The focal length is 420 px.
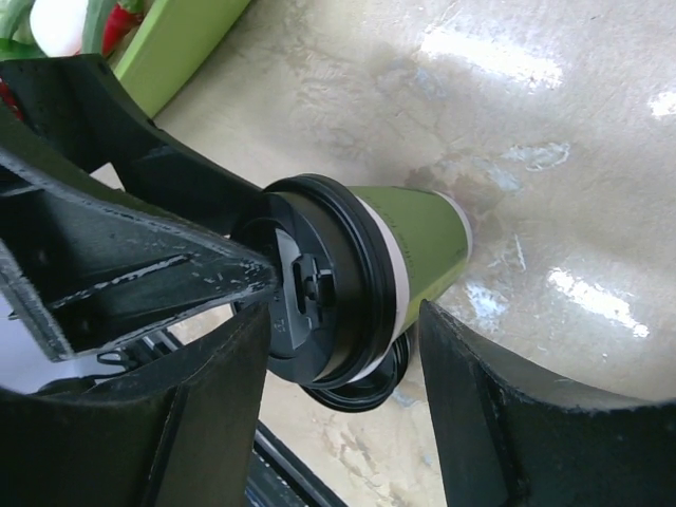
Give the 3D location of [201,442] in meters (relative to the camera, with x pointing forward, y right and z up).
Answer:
(0.080, -0.028, -0.035)

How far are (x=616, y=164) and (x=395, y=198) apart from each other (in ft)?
0.34

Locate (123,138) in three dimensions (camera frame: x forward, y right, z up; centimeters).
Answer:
(19.9, -10.8, 5.8)

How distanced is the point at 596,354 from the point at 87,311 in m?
0.24

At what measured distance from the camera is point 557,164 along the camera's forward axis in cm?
20.5

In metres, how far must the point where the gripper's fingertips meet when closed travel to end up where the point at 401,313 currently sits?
0.03

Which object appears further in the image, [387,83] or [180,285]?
[387,83]

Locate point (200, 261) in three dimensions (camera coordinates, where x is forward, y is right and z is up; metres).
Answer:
(0.154, -0.054, -0.001)

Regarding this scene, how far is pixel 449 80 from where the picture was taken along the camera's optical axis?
229 mm

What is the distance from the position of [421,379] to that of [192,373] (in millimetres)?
227

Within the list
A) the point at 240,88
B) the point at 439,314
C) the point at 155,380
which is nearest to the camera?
the point at 155,380

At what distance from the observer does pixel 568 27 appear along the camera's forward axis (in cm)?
19.0

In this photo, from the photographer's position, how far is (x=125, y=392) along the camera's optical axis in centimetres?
6.9

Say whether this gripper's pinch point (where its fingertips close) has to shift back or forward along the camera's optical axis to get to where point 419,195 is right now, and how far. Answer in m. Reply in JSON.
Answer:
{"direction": "forward", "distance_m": 0.063}

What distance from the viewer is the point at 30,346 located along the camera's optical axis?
683 mm

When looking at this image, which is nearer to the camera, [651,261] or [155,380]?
[155,380]

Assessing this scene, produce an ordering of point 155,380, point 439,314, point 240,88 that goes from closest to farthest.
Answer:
1. point 155,380
2. point 439,314
3. point 240,88

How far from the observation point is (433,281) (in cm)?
18.7

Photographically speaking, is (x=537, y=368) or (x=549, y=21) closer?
(x=537, y=368)

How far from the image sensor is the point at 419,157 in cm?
25.0

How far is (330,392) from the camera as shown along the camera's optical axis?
0.29 meters

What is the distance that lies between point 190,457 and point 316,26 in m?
0.28

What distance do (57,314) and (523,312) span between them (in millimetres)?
219

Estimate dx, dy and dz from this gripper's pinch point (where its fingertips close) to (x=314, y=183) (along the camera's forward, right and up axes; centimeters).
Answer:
(0.9, -1.1, 4.7)

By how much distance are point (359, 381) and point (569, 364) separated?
130 millimetres

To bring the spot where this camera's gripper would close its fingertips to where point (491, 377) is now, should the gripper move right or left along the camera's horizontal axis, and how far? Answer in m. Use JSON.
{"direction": "right", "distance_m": 0.029}

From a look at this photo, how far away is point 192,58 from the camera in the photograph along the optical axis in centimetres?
32.5
